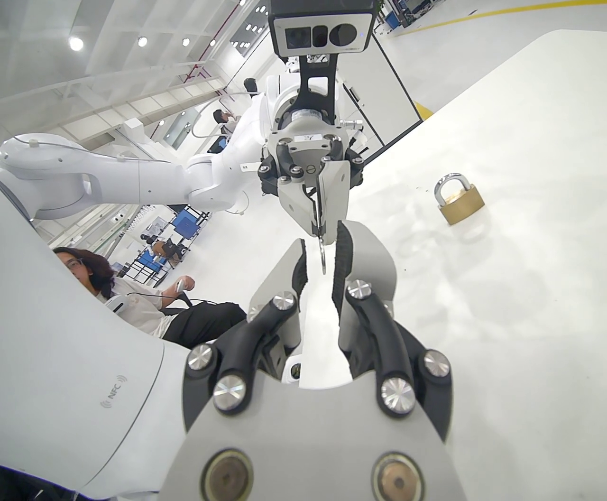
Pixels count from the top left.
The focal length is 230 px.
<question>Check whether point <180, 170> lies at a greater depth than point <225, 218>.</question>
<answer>no</answer>
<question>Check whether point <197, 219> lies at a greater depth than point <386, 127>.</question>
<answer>yes</answer>
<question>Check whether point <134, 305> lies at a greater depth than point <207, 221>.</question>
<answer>no</answer>
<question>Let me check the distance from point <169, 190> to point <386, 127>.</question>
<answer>1.96 metres</answer>
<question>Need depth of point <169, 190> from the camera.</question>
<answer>0.43 metres</answer>
